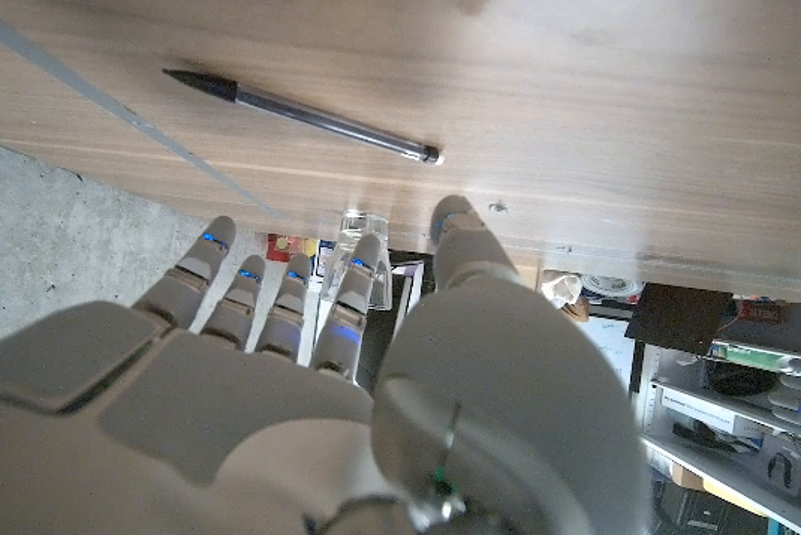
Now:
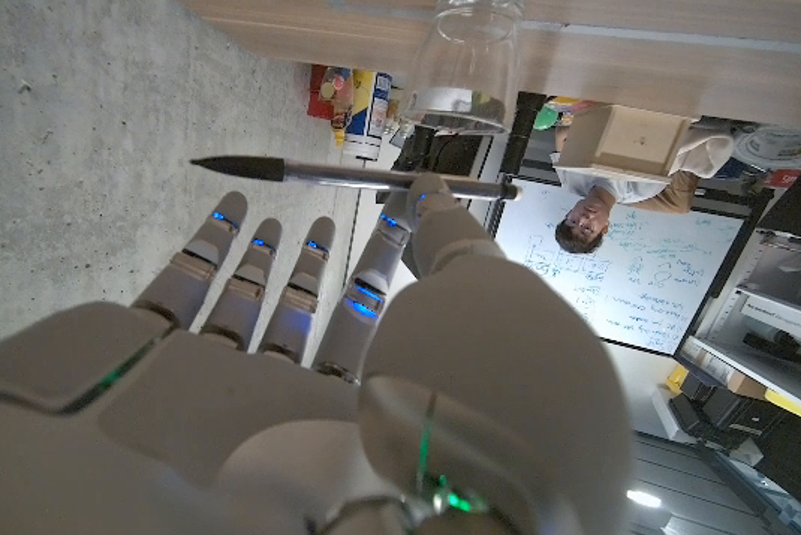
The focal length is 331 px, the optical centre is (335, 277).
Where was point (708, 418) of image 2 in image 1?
[668, 517]
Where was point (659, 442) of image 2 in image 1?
out of view
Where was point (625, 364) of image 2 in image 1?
hidden
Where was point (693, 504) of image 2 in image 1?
out of view
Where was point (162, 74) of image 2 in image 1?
[150, 255]
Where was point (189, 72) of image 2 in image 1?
[170, 249]
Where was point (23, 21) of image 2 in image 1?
[60, 245]
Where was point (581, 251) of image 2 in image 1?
hidden
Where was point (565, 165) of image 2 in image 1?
hidden
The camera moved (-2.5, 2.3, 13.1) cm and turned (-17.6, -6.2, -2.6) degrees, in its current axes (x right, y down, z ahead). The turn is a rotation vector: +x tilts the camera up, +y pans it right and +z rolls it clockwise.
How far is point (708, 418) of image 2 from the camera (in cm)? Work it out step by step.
Match in image 1: (668, 517)
Lens distortion: small, but non-square pixels can throw off triangulation
Depth ≈ 187.2 cm
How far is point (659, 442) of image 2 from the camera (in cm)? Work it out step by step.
Match in image 1: out of view, so can't triangulate
Depth ≈ 232.2 cm
